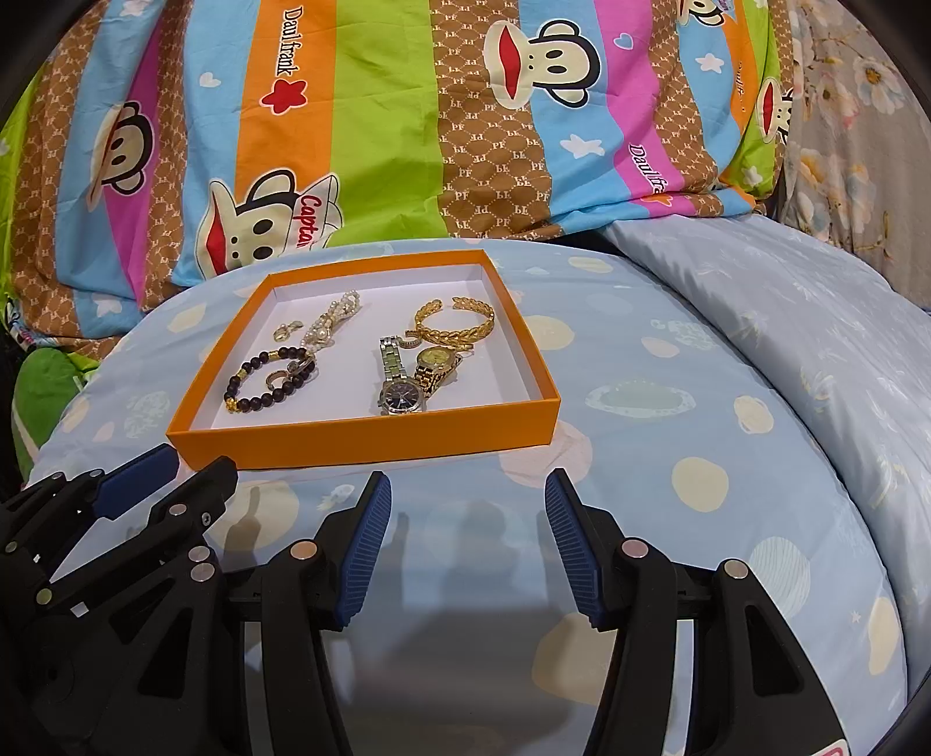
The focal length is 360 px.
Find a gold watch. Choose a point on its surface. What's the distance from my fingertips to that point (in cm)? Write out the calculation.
Where the fingertips would meet: at (470, 490), depth ≈ 12.9 cm
Gold watch: at (437, 364), depth ≈ 20.8 cm
Ahead = object depth - fingertip depth = 20.8 - 12.9 = 7.9 cm
Right of the fingertips ≈ -1.9 cm
Down from the fingertips ≈ -5.2 cm
Straight-line distance = sqrt(ahead^2 + right^2 + down^2) = sqrt(7.9^2 + (-1.9)^2 + (-5.2)^2) = 9.6 cm
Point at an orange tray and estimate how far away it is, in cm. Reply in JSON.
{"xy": [361, 445], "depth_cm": 16.1}
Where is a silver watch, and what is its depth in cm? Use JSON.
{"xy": [399, 384], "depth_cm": 19.9}
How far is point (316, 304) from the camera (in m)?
0.299
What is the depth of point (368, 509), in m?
0.095
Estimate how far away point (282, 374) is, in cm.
22.3
